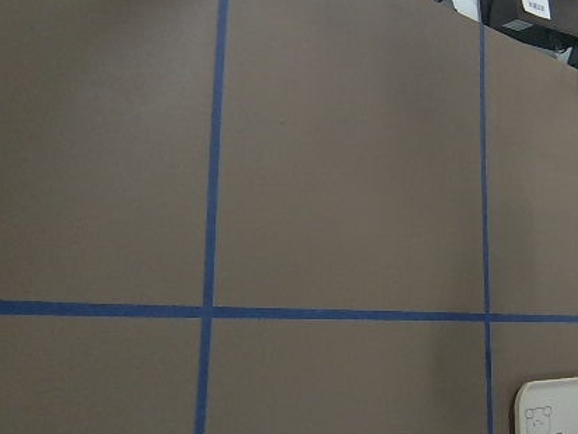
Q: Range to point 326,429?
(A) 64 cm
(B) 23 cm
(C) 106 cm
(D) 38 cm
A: A
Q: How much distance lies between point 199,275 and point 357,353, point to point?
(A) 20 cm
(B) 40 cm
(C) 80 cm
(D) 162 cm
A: A
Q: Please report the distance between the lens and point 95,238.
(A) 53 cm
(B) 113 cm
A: A
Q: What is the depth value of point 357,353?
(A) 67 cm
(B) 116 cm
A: A
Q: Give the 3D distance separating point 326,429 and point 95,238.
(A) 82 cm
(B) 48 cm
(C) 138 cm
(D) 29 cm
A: D
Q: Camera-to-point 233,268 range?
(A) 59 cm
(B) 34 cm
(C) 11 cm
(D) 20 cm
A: A
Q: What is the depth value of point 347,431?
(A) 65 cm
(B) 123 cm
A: A
